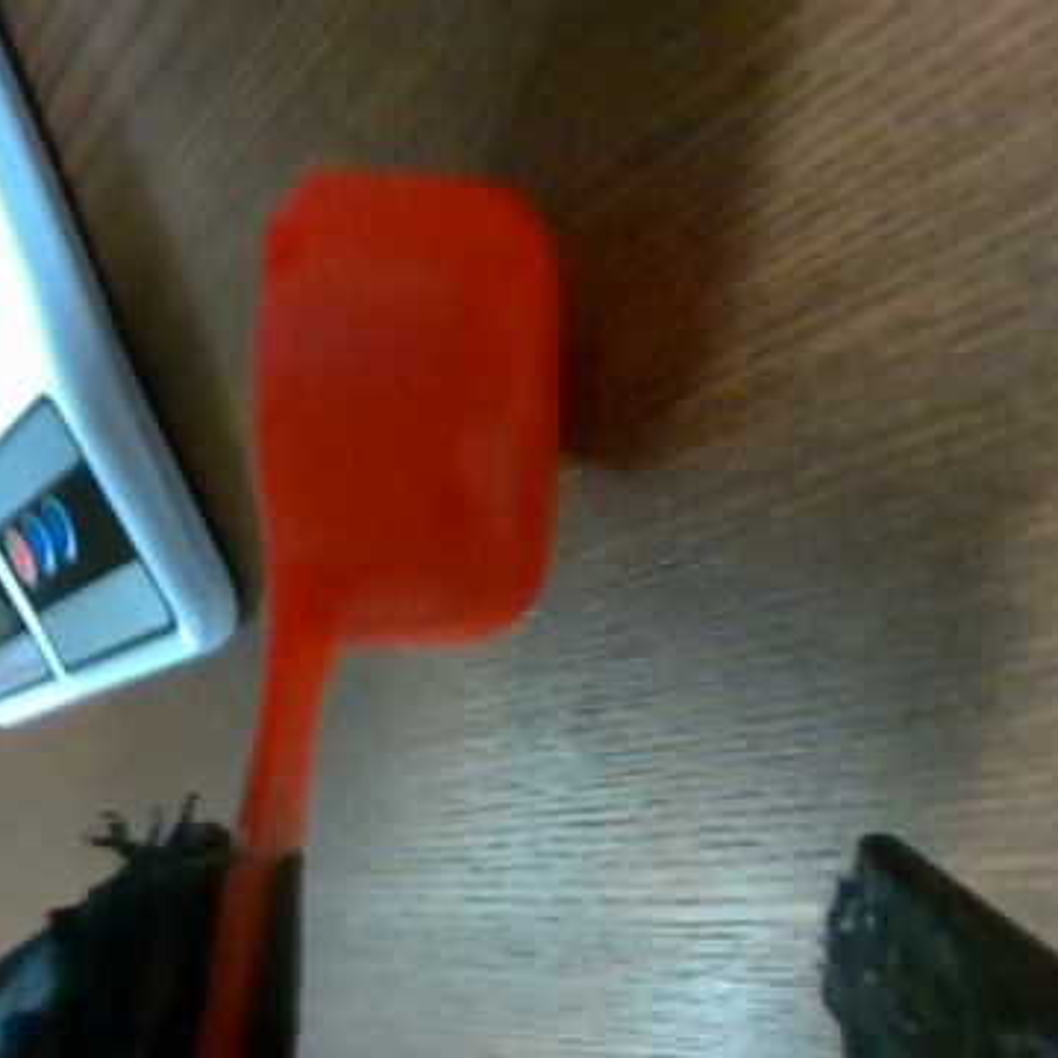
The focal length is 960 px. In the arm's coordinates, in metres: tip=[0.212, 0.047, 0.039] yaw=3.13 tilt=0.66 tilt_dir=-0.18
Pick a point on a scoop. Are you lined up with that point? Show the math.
Scoop: pixel (354, 324)
Where the gripper would land if lowered straight down: (773, 685)
Error right in the image ≈ -0.028 m
Error up in the image ≈ 0.052 m
Image right, in the arm's axes = (cos(yaw), sin(yaw)) = (cos(3.13), sin(3.13)) = (-1.000, 0.012)
Image up, in the arm's axes = (-sin(yaw), cos(yaw)) = (-0.012, -1.000)
Move = error right · image right + error up · image up = -0.028 · (-1.000, 0.012) + 0.052 · (-0.012, -1.000) = (0.027, -0.052) m
Goal = tip + move = (0.212, 0.047) + (0.027, -0.052) = (0.239, -0.005) m
Distance to move = √(0.027² + (-0.052)²) = 0.059 m
Lined up (within 0.02 m)? 0.059 ≥ 0.02, so no
